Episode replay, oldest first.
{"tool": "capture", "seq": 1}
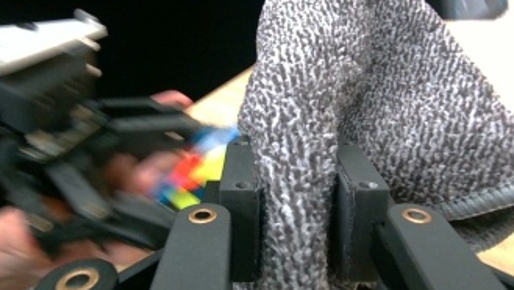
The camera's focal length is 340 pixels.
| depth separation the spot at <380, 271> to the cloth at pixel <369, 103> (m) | 0.045 |
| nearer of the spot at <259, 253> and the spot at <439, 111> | spot at <259, 253> |
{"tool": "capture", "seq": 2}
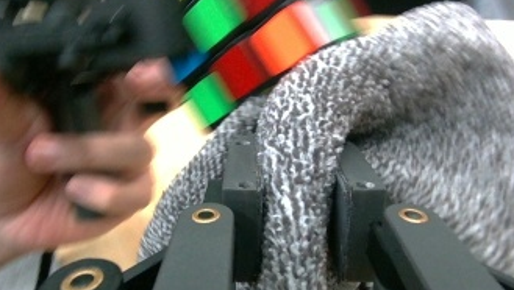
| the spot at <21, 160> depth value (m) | 0.175 |
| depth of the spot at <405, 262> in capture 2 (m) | 0.061 |
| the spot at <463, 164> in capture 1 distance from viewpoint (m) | 0.106 |
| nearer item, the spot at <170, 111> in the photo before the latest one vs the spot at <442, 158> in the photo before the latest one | spot at <442, 158> in the photo before the latest one |
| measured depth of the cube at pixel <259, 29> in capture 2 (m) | 0.100 |
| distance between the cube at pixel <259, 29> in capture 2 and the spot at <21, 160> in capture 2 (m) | 0.150 |
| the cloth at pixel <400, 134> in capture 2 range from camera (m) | 0.113 |
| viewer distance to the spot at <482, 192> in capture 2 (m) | 0.108 |
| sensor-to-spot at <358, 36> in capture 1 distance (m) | 0.102 |
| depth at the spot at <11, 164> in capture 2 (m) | 0.174 |
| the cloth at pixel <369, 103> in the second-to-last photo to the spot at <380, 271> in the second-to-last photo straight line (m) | 0.062 |
